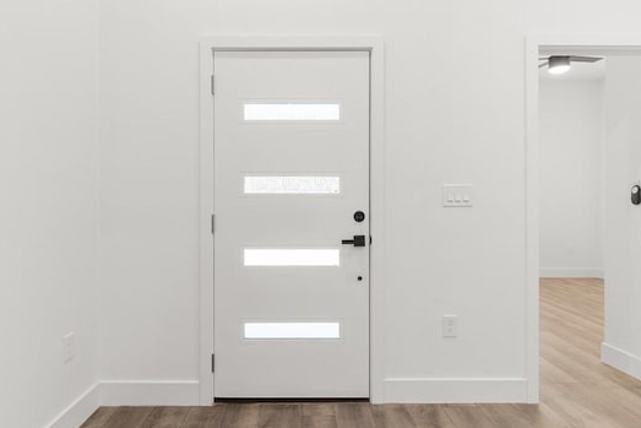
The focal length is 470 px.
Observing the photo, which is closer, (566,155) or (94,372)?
(94,372)

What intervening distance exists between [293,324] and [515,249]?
1.44 metres

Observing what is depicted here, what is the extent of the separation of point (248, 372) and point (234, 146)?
4.55 feet

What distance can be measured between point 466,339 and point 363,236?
2.94 feet

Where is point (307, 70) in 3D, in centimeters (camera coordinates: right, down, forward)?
(-9, -88, 286)

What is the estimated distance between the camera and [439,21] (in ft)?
9.50

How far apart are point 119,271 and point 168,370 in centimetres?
68

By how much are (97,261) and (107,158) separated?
628mm

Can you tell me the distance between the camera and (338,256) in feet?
9.40

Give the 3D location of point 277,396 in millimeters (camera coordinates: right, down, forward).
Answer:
(-265, 1120, 2841)

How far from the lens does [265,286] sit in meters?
2.84

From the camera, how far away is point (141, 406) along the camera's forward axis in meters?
2.75

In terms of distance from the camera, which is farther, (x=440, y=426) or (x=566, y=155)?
(x=566, y=155)

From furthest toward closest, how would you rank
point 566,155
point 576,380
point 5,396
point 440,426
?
point 566,155 > point 576,380 > point 440,426 > point 5,396

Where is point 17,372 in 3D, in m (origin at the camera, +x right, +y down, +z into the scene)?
(-1.32, 0.69, 1.96)

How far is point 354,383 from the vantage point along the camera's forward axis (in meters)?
2.87

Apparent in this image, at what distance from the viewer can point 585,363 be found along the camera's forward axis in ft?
11.9

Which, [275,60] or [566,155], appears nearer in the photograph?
[275,60]

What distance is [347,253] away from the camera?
2.86 metres

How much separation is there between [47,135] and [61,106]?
237mm

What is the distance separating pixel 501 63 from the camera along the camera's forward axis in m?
2.91

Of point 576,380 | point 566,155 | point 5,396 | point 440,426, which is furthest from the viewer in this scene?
point 566,155

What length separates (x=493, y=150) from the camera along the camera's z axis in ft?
9.55
